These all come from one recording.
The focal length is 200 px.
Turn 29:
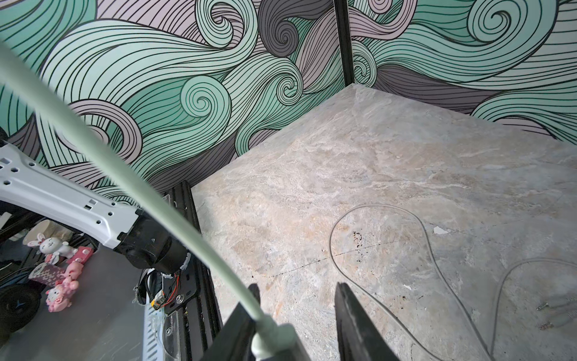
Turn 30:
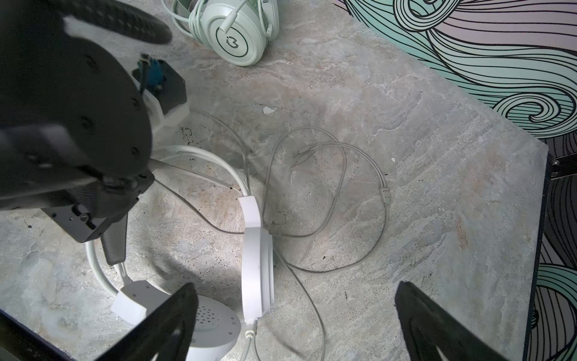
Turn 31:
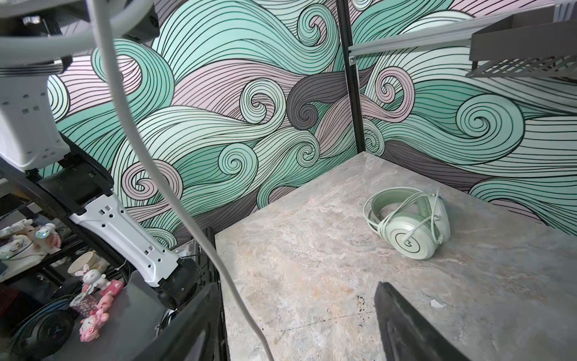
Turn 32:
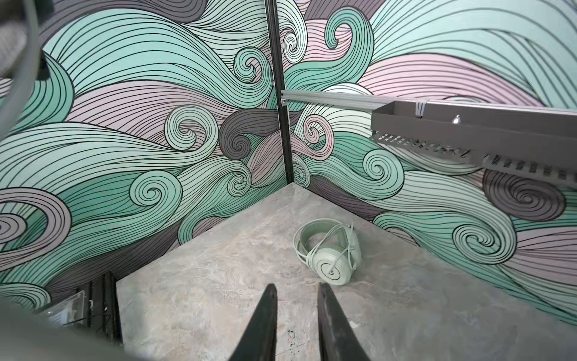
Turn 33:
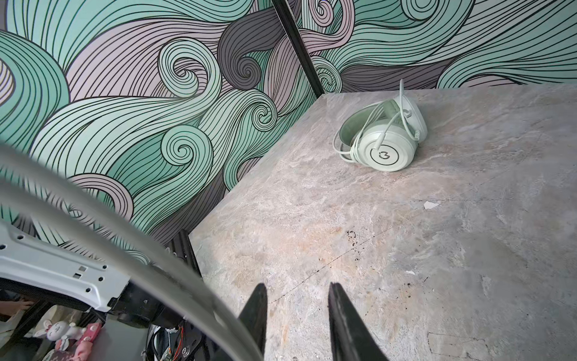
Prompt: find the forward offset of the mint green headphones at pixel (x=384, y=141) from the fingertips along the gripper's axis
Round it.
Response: 12 inches

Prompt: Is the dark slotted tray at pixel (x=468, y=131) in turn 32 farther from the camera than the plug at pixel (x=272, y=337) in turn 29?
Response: yes

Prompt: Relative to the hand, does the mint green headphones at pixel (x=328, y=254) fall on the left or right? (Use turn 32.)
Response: right

